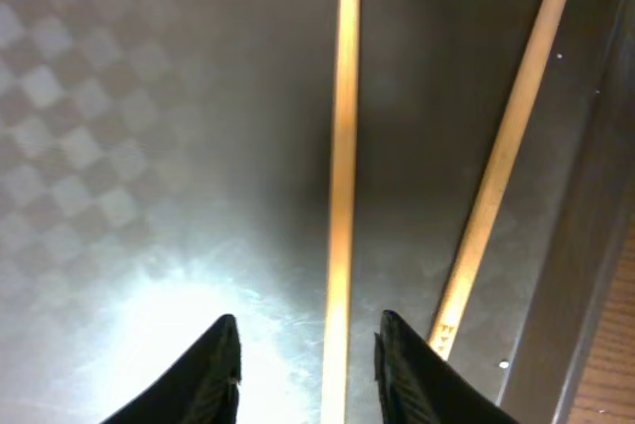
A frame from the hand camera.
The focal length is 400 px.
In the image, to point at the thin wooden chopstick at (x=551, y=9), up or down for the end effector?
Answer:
up
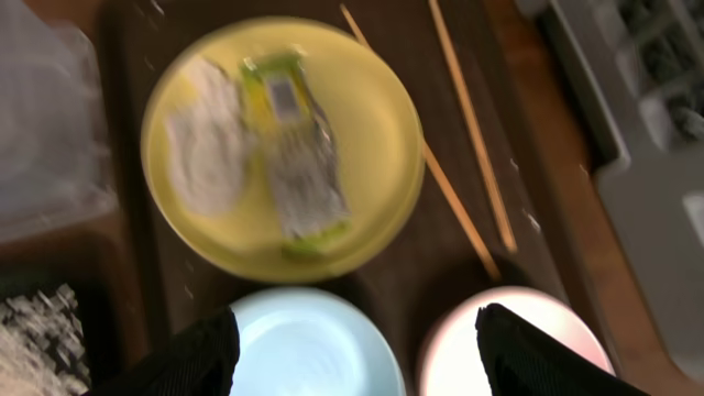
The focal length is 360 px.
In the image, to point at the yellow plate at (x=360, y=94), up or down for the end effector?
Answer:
up
